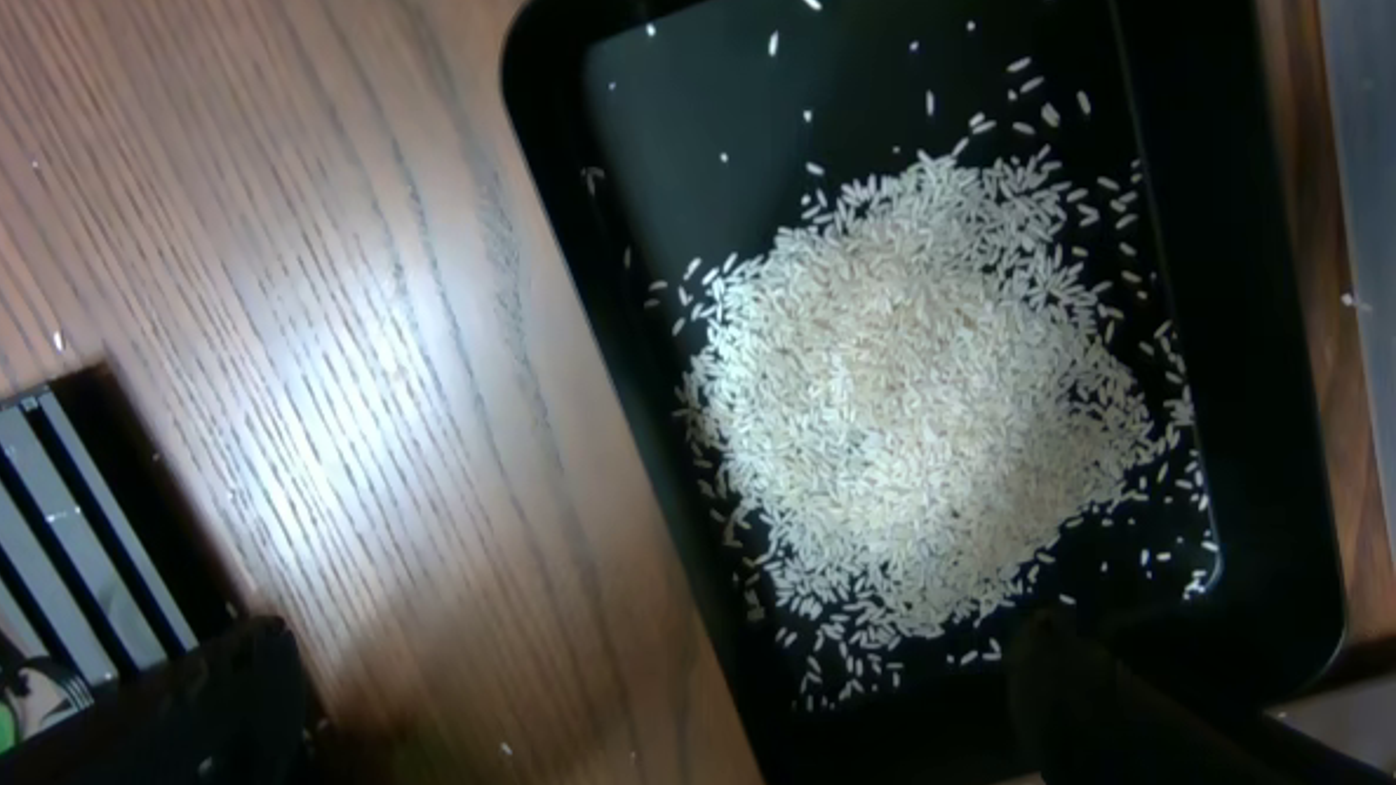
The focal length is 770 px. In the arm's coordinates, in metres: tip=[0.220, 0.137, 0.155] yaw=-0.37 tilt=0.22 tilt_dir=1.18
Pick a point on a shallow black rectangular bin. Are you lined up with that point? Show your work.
Shallow black rectangular bin: pixel (640, 123)
Where the gripper would land: (644, 371)
Offset right in the picture ≈ -0.002 m
Offset up in the picture ≈ 0.077 m
Picture right, in the arm's axes = (cos(yaw), sin(yaw)) = (cos(-0.37), sin(-0.37)) = (0.932, -0.362)
Picture up, in the arm's axes = (-sin(yaw), cos(yaw)) = (0.362, 0.932)
Move = offset right · picture right + offset up · picture up = -0.002 · (0.932, -0.362) + 0.077 · (0.362, 0.932) = (0.026, 0.072) m
Target = tip + move = (0.220, 0.137) + (0.026, 0.072) = (0.246, 0.209) m
Distance to move = √(0.026² + 0.072²) = 0.077 m
Lined up (within 0.02 m)? 0.077 ≥ 0.02, so no
